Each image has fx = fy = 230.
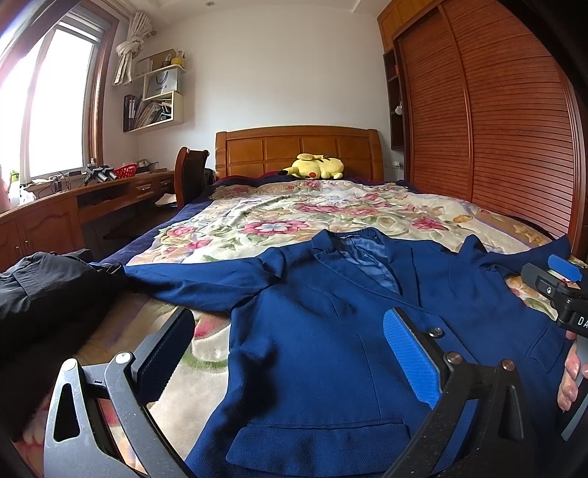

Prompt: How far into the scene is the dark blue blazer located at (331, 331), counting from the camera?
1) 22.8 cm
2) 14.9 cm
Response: 1) 22.8 cm

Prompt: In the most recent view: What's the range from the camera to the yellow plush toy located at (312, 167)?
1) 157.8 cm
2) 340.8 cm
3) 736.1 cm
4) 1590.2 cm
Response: 1) 157.8 cm

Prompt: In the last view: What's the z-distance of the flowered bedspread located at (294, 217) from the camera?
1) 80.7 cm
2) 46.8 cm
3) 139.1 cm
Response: 1) 80.7 cm

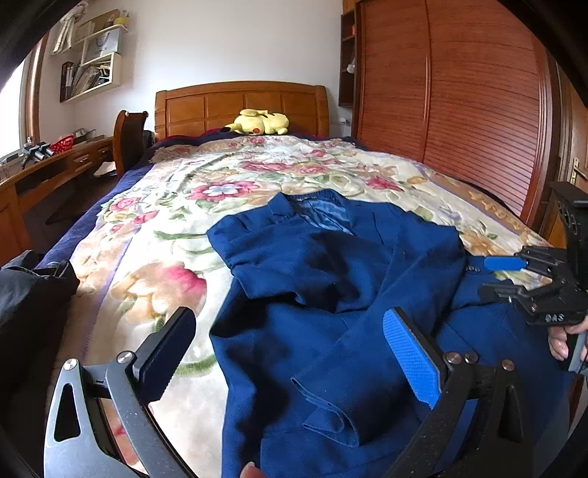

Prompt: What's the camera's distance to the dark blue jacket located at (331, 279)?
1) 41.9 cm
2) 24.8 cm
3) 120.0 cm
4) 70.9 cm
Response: 2) 24.8 cm

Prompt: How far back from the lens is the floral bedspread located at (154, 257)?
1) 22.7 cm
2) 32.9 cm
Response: 2) 32.9 cm

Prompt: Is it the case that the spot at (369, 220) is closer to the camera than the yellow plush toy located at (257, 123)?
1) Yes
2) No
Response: 1) Yes

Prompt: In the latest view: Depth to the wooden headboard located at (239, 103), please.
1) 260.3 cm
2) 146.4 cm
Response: 2) 146.4 cm

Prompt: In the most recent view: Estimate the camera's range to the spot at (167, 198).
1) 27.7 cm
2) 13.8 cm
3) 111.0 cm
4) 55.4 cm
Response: 4) 55.4 cm

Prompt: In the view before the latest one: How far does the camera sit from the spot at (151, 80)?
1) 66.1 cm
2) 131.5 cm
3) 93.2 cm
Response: 2) 131.5 cm

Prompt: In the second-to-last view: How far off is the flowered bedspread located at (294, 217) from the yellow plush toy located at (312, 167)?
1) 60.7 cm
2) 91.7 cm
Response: 2) 91.7 cm

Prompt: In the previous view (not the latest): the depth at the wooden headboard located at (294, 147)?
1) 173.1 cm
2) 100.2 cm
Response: 1) 173.1 cm

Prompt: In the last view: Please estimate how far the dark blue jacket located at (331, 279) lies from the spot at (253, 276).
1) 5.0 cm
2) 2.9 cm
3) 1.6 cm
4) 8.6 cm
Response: 4) 8.6 cm

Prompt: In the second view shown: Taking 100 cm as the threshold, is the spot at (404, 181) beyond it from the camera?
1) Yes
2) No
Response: 2) No

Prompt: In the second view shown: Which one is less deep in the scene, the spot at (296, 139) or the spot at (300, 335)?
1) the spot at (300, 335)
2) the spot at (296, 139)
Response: 1) the spot at (300, 335)

